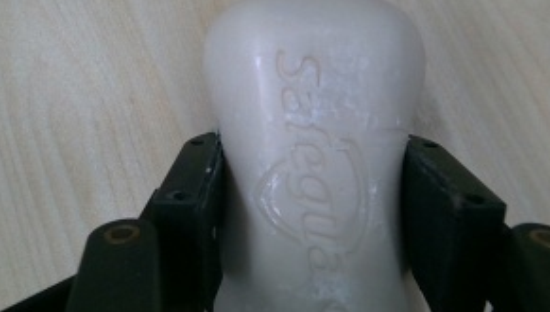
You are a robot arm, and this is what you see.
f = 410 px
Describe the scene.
A pale bar of soap with lettering and a curved outline moulded into its face sits between two black gripper fingers. Behind it is a light surface with a wood-like grain.

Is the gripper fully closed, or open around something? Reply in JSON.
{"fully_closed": false, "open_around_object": true}

How far is the smooth white moulded soap bar at (312, 180) from me, looking through this camera? Answer in a sentence.
I'd say 7.3 cm.

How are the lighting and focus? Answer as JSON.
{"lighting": "somewhat dim, with soft highlights", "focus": "slightly soft"}

Determine the additional camera distance of pixel (27, 123) over pixel (206, 278). Answer in a sentence.
Pixel (27, 123) is farther by 6.3 cm.

